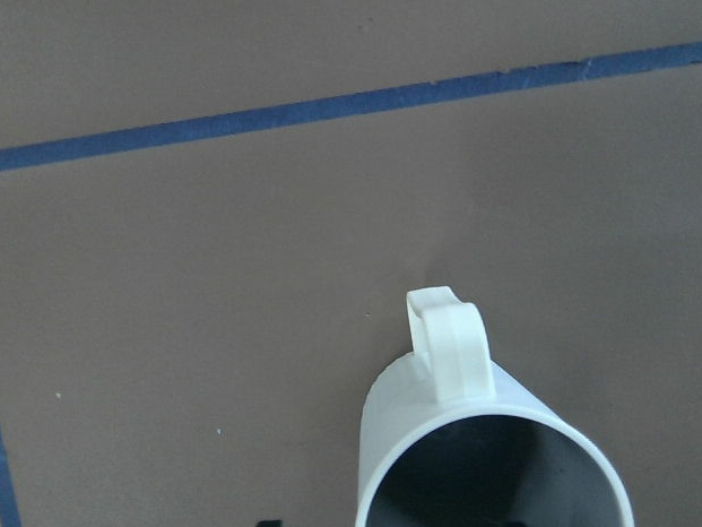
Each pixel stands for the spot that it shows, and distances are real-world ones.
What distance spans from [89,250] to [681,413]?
0.950ft

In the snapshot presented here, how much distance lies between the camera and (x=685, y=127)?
9.43 inches

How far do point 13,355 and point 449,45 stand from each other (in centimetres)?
25.1

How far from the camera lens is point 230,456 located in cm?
25.2

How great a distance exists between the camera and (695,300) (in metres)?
0.24

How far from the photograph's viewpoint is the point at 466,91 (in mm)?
240

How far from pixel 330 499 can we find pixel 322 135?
0.17 m

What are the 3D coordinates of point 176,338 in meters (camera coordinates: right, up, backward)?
(-0.082, -0.036, -0.249)

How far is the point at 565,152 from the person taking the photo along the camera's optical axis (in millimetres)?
241

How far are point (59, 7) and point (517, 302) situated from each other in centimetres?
25.2

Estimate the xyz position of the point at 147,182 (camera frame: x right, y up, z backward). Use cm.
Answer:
(-9.5, 3.8, -24.5)

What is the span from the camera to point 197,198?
24.5cm

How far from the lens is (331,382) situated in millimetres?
249

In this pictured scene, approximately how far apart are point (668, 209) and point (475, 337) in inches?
5.63

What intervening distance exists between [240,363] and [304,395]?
0.112 feet

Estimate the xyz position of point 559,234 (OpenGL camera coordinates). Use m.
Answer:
(0.096, 0.013, -0.243)

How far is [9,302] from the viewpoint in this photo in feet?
0.82

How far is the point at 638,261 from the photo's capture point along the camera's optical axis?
243 mm
